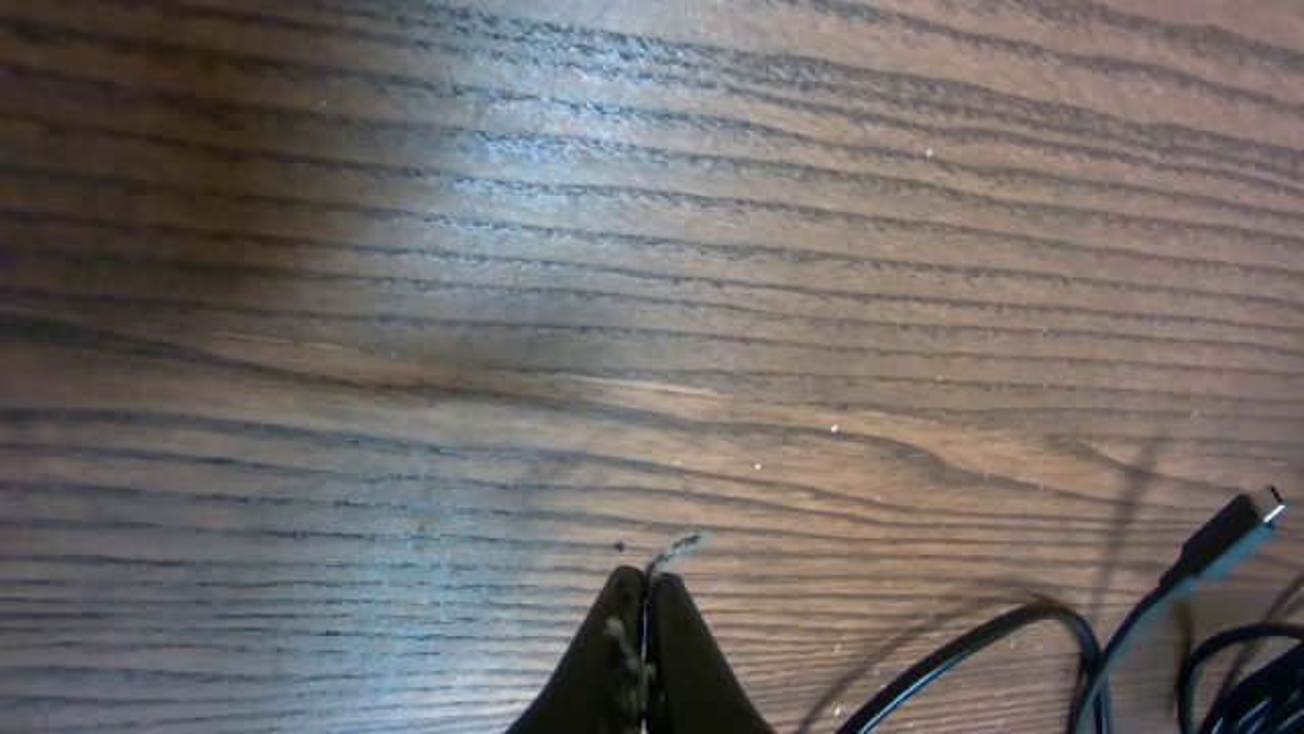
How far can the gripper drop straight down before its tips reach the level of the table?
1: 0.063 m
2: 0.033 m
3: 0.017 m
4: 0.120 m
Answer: 2
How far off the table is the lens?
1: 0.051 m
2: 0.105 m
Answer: 2
